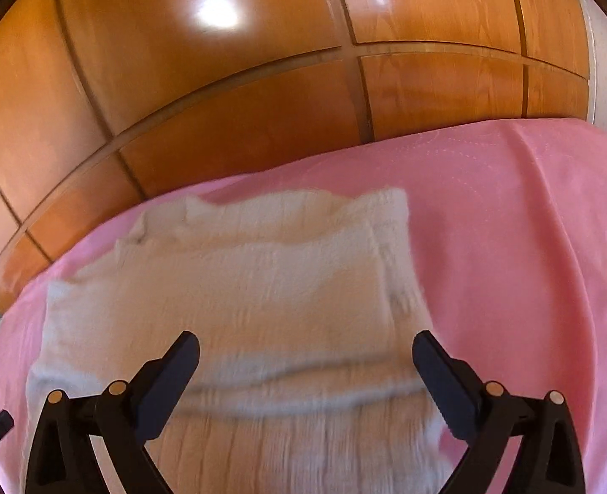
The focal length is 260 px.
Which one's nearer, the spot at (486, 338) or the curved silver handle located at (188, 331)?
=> I don't see the curved silver handle anywhere in the frame.
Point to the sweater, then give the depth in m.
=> (263, 291), 0.172 metres
